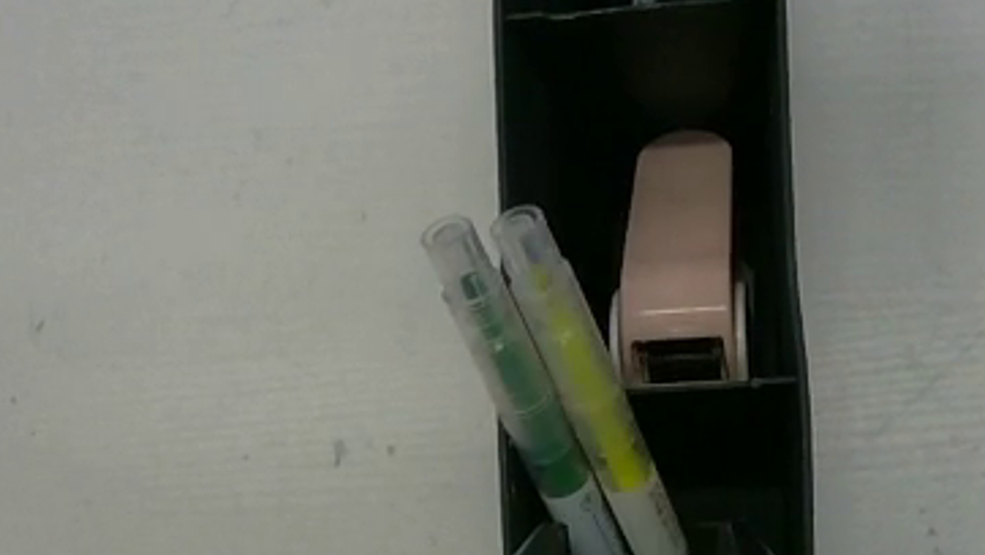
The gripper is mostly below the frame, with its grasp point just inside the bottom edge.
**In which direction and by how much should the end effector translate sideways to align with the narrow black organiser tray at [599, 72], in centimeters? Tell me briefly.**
Approximately 1.0 cm left.

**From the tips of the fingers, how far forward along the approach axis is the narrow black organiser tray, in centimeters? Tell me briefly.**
Around 10.2 cm forward.

